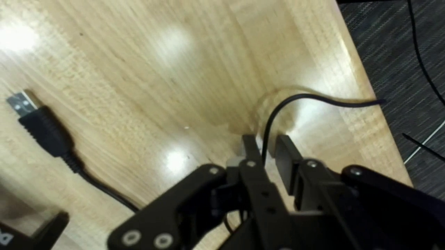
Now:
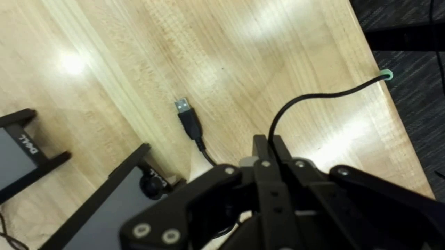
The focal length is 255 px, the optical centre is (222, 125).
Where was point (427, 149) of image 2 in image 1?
[392, 105]
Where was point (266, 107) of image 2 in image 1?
[170, 94]
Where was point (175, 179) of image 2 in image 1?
[50, 215]
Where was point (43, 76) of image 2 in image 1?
out of view
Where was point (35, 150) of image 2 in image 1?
out of view
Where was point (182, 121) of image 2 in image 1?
[30, 130]
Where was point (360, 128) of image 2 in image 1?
[318, 115]
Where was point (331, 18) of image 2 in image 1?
out of view
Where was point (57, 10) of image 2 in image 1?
out of view
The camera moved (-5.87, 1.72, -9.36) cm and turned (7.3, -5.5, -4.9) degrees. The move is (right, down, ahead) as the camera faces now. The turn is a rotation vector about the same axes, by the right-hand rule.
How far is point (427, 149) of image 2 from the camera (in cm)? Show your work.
Same point in image 1: (392, 105)
Lens distortion: small
With the camera's turn undone = (392, 105) rotated by (-7.3, 5.5, 4.9) degrees = (430, 154)
Parallax in y = 154 - 149 = 5 px, too small to triangulate
Depth ≈ 129.1 cm
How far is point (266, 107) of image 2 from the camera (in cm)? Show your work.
Same point in image 1: (170, 94)
Lens distortion: small
With the camera's turn undone = (170, 94) rotated by (-7.3, 5.5, 4.9) degrees = (197, 124)
Parallax in x = 197 - 266 = -69 px
Pixels from centre = 197 - 222 = -25 px
Depth = (focal length · move right - pixels from centre · move ahead) / parallax = (255 · (-5.87) - (-25) · (-9.36)) / (-69) = (-1496.85 - 234) / (-69) = -1730.85 / (-69) = 25.1 cm
